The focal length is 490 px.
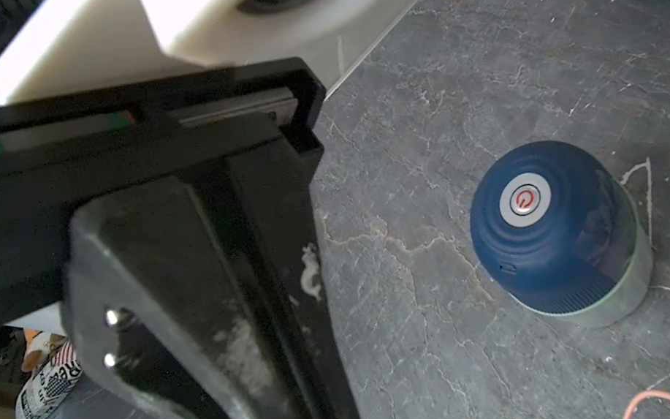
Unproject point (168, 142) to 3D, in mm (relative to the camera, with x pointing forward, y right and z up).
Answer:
(115, -35, 14)

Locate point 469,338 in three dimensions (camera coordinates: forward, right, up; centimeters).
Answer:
(37.3, 10.6, -9.3)

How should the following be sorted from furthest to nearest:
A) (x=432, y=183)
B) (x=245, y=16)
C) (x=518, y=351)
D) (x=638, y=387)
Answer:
(x=432, y=183) > (x=518, y=351) > (x=638, y=387) > (x=245, y=16)

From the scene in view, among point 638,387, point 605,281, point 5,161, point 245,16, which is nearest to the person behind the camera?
point 245,16

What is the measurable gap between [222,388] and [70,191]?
0.149ft

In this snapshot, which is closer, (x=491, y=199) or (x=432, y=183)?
(x=491, y=199)

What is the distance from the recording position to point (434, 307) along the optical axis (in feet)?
1.33

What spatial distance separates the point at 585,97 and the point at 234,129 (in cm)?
34.4

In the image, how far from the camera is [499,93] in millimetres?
436

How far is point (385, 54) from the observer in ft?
1.91

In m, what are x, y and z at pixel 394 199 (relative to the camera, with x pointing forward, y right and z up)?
(0.484, 0.061, 0.010)

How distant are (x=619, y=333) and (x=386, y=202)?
0.25 meters

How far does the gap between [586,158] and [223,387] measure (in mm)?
217

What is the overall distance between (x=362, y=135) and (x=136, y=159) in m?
0.46

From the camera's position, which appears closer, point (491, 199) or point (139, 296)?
point (139, 296)

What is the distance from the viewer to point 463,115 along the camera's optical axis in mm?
459

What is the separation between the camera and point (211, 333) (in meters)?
0.10

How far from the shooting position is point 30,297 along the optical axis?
11.5 cm

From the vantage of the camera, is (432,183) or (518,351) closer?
(518,351)

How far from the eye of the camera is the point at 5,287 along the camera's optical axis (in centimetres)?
10.7

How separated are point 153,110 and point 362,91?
48.7cm

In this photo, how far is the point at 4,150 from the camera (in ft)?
0.33

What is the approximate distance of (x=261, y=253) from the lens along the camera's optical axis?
4.61 inches
